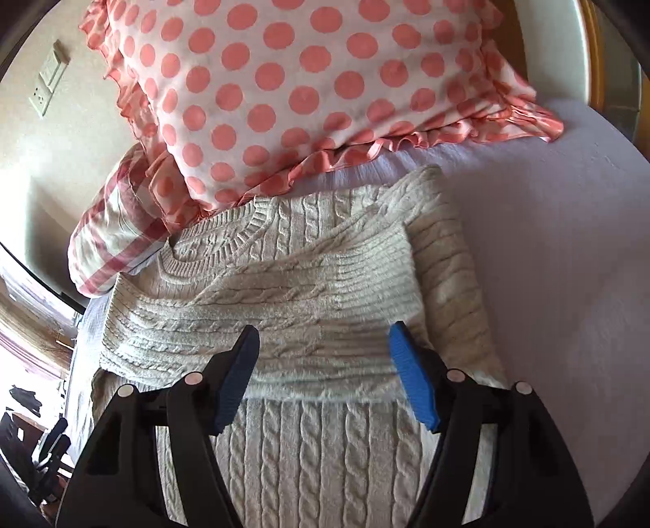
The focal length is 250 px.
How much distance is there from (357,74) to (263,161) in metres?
0.129

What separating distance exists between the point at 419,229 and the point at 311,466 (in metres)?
0.150

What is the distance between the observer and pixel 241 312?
0.576 ft

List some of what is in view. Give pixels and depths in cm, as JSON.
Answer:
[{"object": "top sleeve", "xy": [366, 280], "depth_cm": 14.7}]

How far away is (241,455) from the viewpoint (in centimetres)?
12.1

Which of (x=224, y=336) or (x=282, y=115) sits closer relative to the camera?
(x=224, y=336)

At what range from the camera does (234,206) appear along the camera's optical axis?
29.3cm

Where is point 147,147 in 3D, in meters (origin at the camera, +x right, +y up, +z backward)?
(-0.244, 0.161, -0.254)

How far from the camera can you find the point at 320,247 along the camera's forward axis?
0.589 ft

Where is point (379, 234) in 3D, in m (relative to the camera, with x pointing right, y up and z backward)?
(0.035, 0.019, -0.157)

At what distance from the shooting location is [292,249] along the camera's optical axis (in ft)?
0.666

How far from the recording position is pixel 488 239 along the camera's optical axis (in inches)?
5.59

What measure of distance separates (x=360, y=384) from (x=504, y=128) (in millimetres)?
275

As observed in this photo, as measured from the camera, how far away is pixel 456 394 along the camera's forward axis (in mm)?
64

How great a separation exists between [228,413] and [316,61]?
0.249 metres

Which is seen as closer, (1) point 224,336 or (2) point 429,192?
(2) point 429,192

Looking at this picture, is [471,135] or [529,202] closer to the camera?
[529,202]

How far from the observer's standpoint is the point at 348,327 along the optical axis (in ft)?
0.456
